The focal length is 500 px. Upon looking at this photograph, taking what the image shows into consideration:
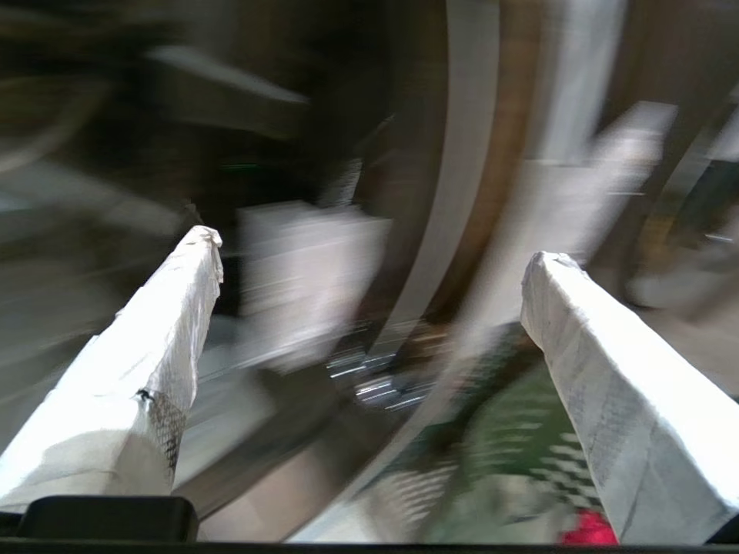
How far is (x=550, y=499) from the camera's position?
0.644 meters

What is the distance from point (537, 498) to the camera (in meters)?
0.653

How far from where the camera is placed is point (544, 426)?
2.032 ft

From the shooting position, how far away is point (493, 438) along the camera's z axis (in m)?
0.662

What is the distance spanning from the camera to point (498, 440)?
661 millimetres

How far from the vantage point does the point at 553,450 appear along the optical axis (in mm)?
622
